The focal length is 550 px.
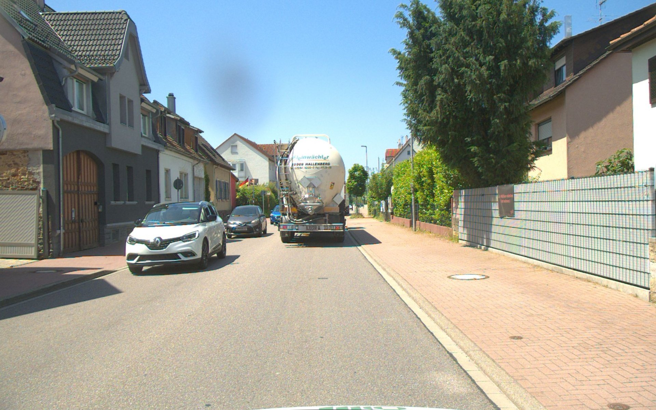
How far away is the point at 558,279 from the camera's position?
32.1 feet

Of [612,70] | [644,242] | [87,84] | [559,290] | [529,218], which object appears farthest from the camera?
[612,70]

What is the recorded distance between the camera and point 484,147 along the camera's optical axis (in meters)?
15.1

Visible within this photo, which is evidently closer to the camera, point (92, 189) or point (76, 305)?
point (76, 305)

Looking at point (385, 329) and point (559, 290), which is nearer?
point (385, 329)

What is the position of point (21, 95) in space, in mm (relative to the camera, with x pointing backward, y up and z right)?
(-17502, 3202, -9897)

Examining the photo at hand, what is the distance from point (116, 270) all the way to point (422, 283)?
27.3 ft

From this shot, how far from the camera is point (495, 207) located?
1516 centimetres

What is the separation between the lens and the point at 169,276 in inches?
491

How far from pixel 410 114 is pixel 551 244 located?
6603mm

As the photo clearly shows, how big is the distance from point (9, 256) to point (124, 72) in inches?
369

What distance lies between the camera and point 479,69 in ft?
45.7

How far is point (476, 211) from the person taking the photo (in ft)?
56.1

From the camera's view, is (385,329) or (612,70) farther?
(612,70)

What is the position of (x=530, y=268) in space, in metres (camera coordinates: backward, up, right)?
(-11.55, -1.33, 4.13)

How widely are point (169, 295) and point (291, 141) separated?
35.6ft

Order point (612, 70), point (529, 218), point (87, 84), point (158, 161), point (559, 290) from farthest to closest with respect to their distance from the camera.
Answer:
point (158, 161) > point (612, 70) > point (87, 84) > point (529, 218) > point (559, 290)

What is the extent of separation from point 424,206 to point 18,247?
17.0 meters

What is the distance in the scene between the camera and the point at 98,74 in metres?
20.6

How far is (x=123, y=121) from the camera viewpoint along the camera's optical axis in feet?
78.1

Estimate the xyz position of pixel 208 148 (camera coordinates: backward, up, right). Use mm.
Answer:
(-48034, 4418, -10907)

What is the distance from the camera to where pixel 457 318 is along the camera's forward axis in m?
7.08

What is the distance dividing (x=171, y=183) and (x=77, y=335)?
86.2 feet
